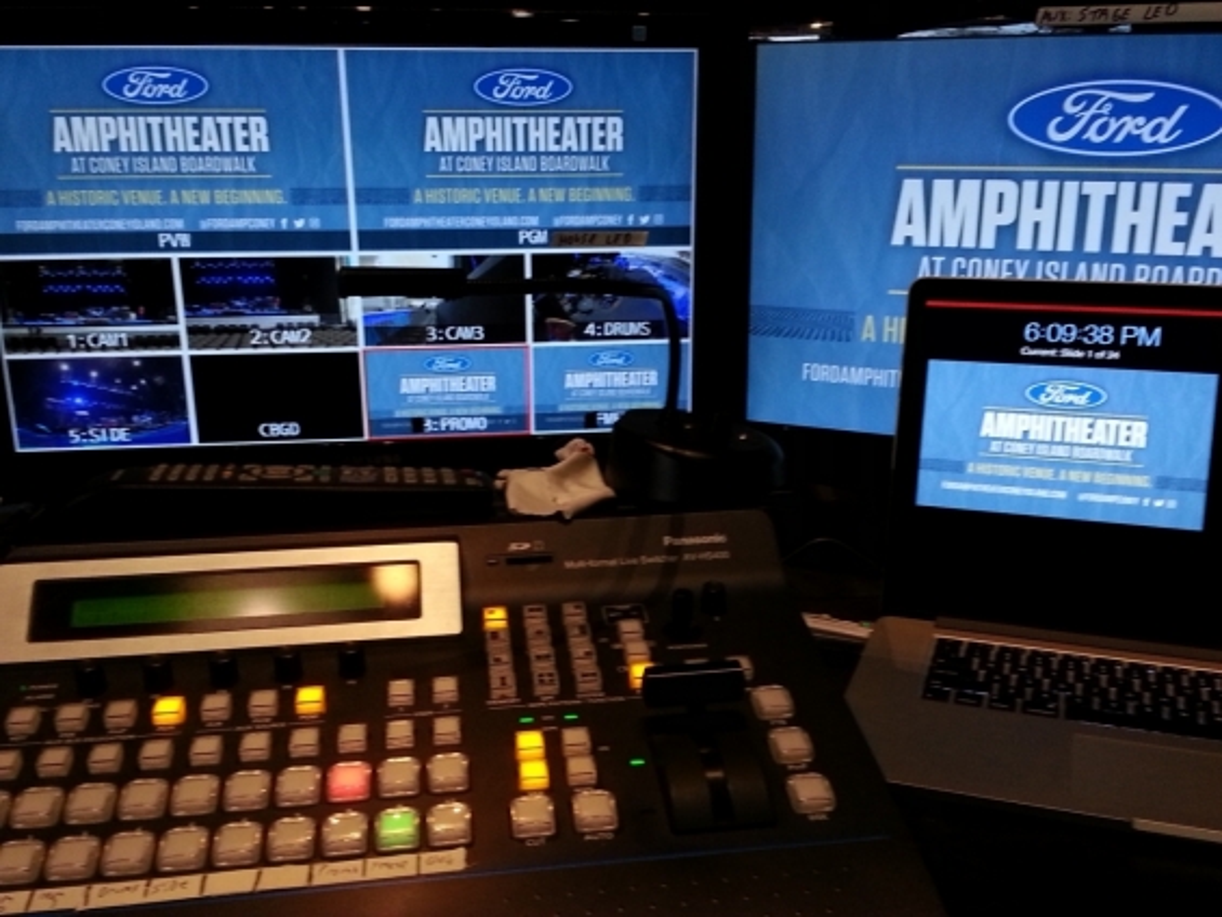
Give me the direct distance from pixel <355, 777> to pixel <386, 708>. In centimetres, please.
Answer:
Looks like 4.4cm.
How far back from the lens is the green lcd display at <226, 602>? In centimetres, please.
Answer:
Roughly 82.9cm from the viewpoint.
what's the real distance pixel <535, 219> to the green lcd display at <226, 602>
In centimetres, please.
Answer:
Somewhere around 36.0cm.
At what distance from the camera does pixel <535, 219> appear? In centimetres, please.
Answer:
Around 109.1cm.
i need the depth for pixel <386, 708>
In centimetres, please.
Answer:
78.6cm.
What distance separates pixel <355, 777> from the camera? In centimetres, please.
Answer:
I'd estimate 74.9cm.
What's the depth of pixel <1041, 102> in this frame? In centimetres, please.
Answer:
Somewhere near 103.7cm.
